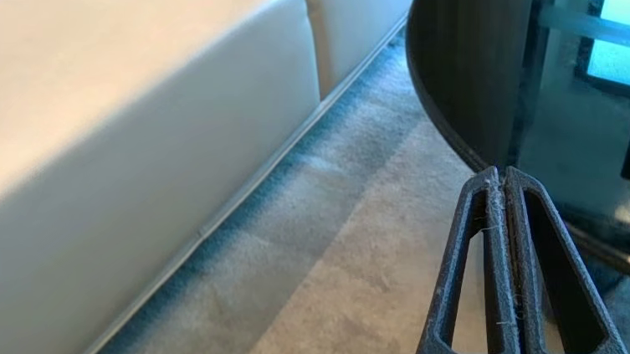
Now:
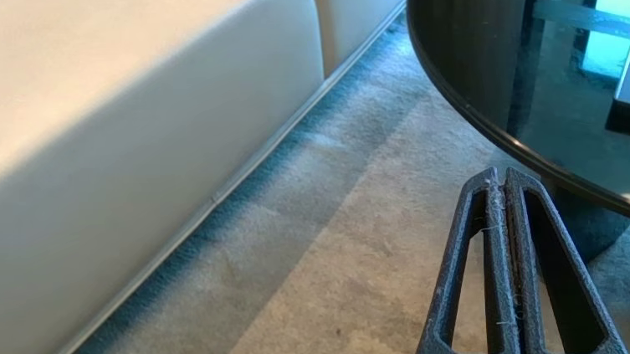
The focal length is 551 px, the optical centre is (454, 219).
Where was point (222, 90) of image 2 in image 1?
[209, 121]
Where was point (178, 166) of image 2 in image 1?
[160, 204]
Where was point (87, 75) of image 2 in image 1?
[57, 114]
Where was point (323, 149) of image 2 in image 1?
[319, 173]
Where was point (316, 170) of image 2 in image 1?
[312, 196]
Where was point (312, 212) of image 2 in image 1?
[306, 242]
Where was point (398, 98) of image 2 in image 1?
[398, 117]
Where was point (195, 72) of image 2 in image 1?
[178, 105]
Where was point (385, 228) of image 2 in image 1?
[382, 260]
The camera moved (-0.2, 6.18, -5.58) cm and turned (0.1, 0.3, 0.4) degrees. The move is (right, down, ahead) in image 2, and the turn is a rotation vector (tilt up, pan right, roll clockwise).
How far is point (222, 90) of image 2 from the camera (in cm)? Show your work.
Same point in image 1: (209, 121)
Lens distortion: small
With the camera's turn undone = (209, 121) rotated by (-0.1, -0.3, -0.4) degrees = (205, 123)
Parallax in y = 123 - 90 = 33 px
Pixels from centre = 123 - 219 = -96 px
Depth = (focal length * move down - pixels from centre * move ahead) / parallax = (551 * 6.18 - (-96) * (-5.58)) / 33 = (3405.18 - 535.68) / 33 = 2869.5 / 33 = 87.0 cm
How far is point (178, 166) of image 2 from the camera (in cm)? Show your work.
Same point in image 1: (160, 204)
Lens distortion: small
With the camera's turn undone = (160, 204) rotated by (-0.1, -0.3, -0.4) degrees = (156, 207)
Parallax in y = 207 - 166 = 41 px
Pixels from centre = 207 - 219 = -12 px
Depth = (focal length * move down - pixels from centre * move ahead) / parallax = (551 * 6.18 - (-12) * (-5.58)) / 41 = (3405.18 - 66.96) / 41 = 3338.22 / 41 = 81.4 cm
